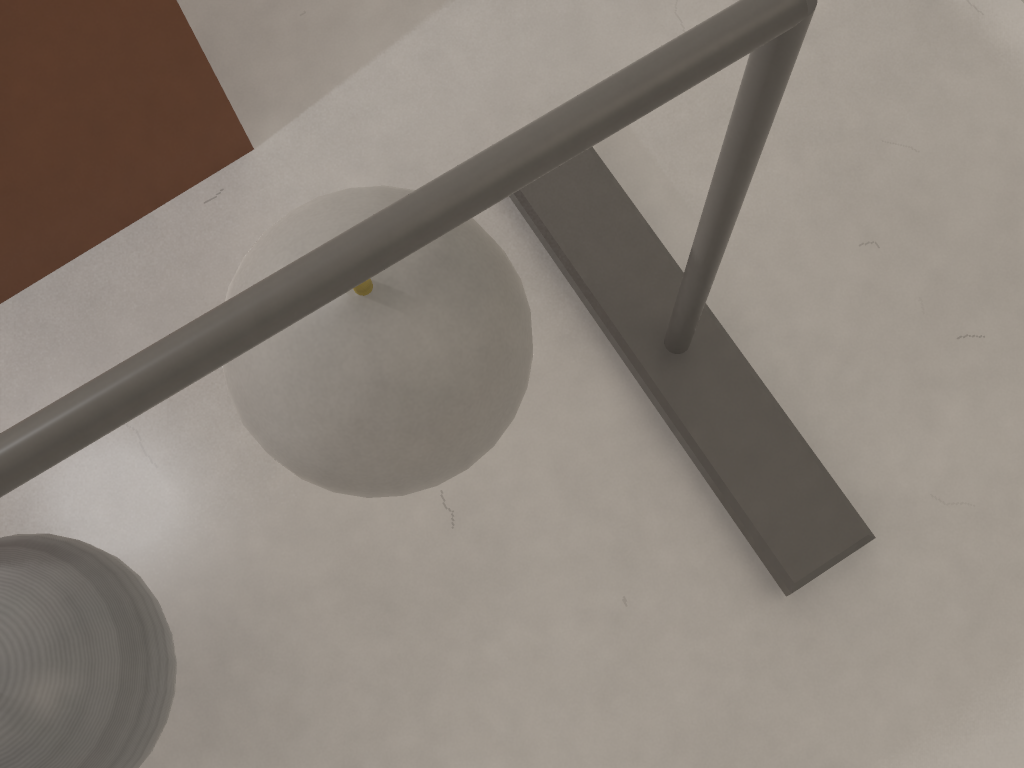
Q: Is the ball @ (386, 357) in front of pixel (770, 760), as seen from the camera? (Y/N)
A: Y
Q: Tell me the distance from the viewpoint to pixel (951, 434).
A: Depth: 14.1 inches.
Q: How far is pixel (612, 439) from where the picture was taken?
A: Estimated at 14.3 inches.
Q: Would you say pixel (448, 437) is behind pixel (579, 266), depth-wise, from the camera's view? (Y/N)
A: N
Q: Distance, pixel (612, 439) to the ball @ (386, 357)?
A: Approximately 7.2 inches.
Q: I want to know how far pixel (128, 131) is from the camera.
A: About 13.6 inches.
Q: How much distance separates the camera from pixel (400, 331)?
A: The camera is 7.4 inches from pixel (400, 331).
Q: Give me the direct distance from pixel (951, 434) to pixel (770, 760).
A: It's about 4.4 inches.
